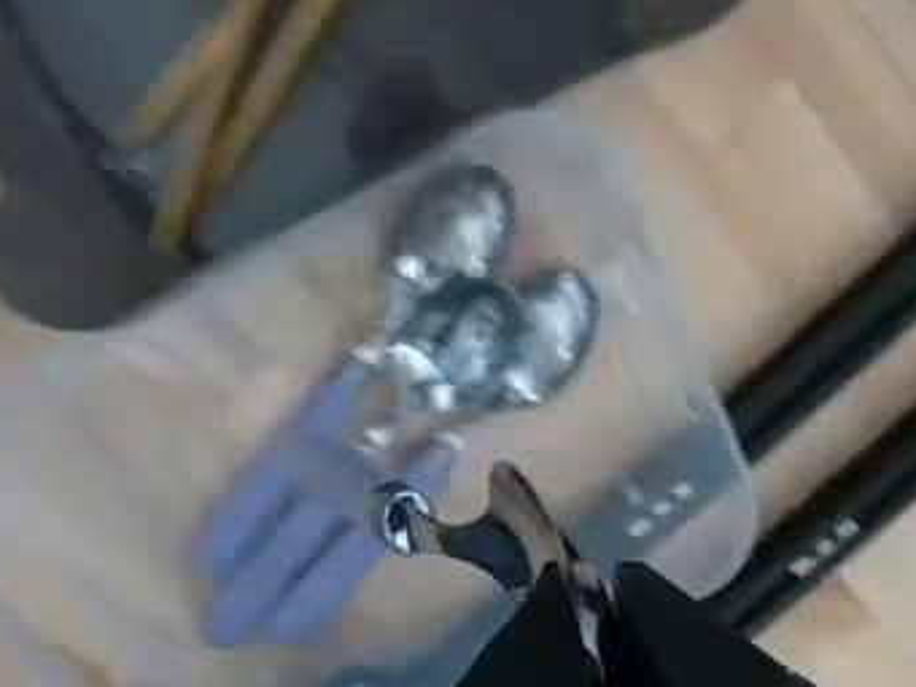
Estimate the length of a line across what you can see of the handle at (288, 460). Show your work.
Actual size ≈ 9.5 cm
Edge pixels: (200, 572), (365, 366)
Size in the image = √((365 − 200)² + (572 − 366)²) = 264 px
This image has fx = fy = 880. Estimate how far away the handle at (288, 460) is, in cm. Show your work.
Depth = focal length × actual size / size in the image = 880 × 9.5 / 264 = 31.7 cm
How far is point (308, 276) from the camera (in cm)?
28.2
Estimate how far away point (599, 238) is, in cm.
29.0
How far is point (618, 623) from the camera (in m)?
0.10
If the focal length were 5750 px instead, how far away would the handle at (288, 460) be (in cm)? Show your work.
Depth = focal length × actual size / size in the image = 5750 × 9.5 / 264 = 206.9 cm
